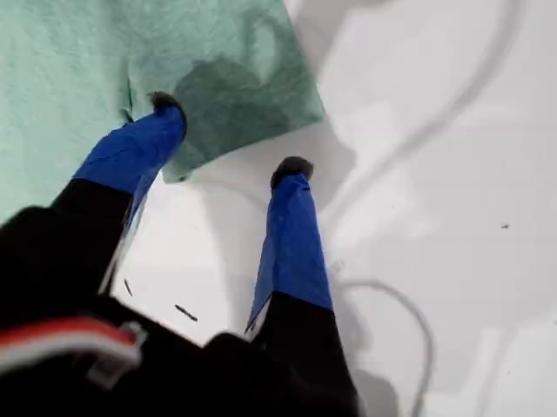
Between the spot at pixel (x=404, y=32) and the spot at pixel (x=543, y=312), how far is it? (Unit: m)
~0.162 meters
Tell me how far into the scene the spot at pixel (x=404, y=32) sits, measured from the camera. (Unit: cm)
~20.0 centimeters
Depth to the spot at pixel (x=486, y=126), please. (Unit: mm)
~204 millimeters
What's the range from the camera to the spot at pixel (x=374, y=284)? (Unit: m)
~0.254 meters
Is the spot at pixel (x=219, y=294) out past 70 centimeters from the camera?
No
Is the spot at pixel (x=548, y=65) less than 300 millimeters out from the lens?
Yes
